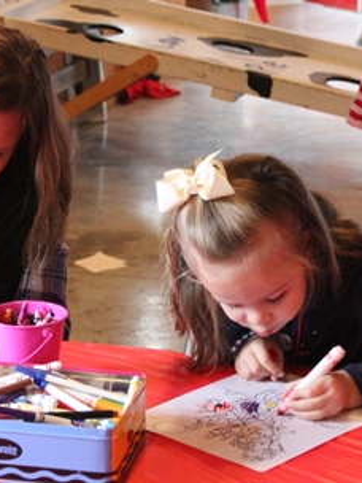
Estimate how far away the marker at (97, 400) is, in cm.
158.6
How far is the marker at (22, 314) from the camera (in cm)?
179.7
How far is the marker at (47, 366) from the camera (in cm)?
165.3
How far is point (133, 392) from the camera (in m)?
1.59
